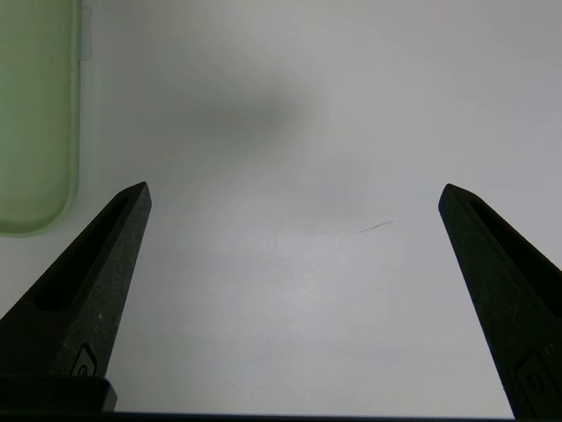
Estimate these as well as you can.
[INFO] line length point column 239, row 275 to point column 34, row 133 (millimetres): 158
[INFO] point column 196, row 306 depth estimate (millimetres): 259
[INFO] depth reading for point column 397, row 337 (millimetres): 281
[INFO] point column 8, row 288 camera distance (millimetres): 240
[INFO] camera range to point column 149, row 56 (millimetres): 230
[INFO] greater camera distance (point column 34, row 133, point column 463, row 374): point column 463, row 374
